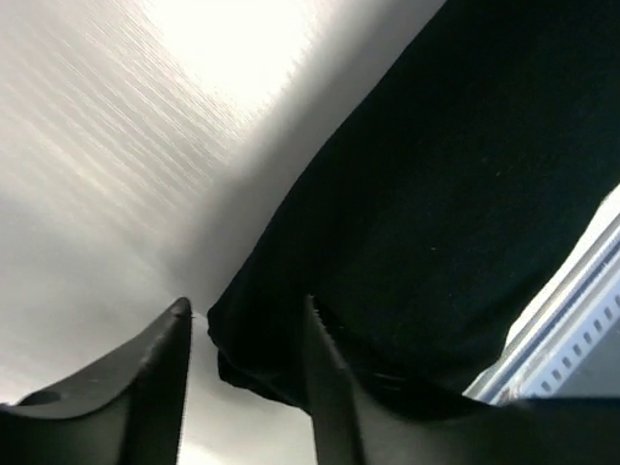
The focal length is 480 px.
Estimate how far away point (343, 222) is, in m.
0.15
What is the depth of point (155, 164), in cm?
15.7
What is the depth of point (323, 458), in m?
0.12
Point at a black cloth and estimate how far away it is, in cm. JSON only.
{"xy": [457, 186], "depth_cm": 15.4}
